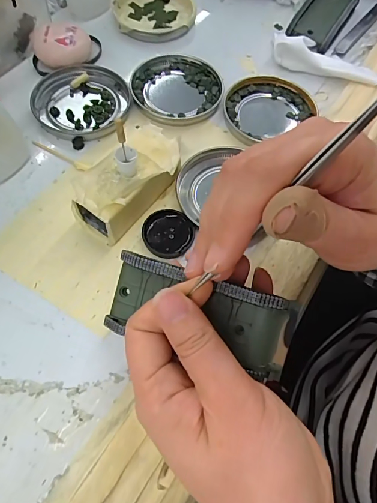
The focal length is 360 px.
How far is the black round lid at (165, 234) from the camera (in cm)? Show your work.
Endpoints: (141, 234), (195, 234)
Real size: about 3.8 cm
Apparent size = 195 - 141 = 54 px
Distance from the camera = focal length * real size / apparent size = 360 * 3.8 / 54 = 25.3 cm
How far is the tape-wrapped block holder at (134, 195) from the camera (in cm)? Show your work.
Endpoints: (172, 138), (85, 230)
Real size: about 8.7 cm
Apparent size = sqrt((172 - 85)^2 + (230 - 138)^2) = 127 px
Distance from the camera = focal length * real size / apparent size = 360 * 8.7 / 127 = 24.7 cm
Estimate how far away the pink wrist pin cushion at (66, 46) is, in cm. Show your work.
Endpoints: (32, 48), (101, 48)
Real size: about 6.2 cm
Apparent size = 101 - 32 = 69 px
Distance from the camera = focal length * real size / apparent size = 360 * 6.2 / 69 = 32.3 cm
